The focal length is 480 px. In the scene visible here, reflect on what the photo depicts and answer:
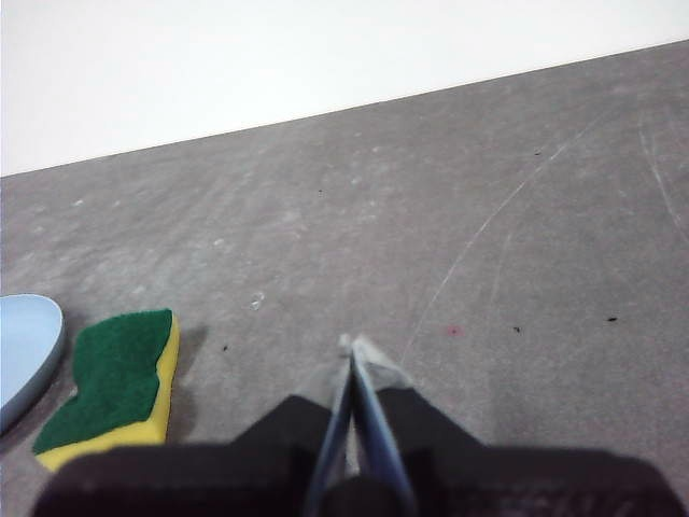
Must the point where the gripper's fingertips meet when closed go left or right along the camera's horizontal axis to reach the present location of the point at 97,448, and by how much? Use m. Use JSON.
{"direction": "left", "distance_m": 0.136}

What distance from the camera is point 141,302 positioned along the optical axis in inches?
16.50

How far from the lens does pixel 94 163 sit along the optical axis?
83.5 centimetres

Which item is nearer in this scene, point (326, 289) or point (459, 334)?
point (459, 334)

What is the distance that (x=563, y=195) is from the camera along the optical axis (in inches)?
15.85

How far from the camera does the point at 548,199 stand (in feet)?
1.322

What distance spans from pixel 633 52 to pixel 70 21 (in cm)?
81.2

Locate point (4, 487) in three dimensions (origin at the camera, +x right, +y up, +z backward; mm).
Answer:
(-204, -135, -281)

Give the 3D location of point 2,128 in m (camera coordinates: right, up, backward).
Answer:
(-0.607, 0.223, -0.841)

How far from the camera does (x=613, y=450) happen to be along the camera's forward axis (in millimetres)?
219

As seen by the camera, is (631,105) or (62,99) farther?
(62,99)

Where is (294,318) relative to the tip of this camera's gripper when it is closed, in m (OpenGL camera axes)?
(-0.042, -0.019, -0.218)

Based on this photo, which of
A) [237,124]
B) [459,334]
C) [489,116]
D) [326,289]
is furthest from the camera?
[237,124]

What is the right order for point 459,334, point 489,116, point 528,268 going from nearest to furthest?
point 459,334 < point 528,268 < point 489,116

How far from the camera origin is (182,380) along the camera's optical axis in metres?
0.324

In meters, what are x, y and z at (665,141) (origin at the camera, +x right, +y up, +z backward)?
(0.281, 0.104, -0.437)

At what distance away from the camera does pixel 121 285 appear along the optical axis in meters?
0.451

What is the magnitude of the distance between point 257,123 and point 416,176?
1.266 ft

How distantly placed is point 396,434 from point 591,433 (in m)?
0.187

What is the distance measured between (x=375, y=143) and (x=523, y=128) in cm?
17.5

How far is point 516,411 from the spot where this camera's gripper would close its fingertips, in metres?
0.150

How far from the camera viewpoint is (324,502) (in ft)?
0.248

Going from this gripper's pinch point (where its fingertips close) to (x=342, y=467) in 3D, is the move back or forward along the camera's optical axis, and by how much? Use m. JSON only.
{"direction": "back", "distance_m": 0.021}

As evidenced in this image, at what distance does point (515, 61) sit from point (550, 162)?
0.304 metres

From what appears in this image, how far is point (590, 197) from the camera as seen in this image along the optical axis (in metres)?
0.391

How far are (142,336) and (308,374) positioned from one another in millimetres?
114

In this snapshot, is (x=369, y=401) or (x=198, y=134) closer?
(x=369, y=401)
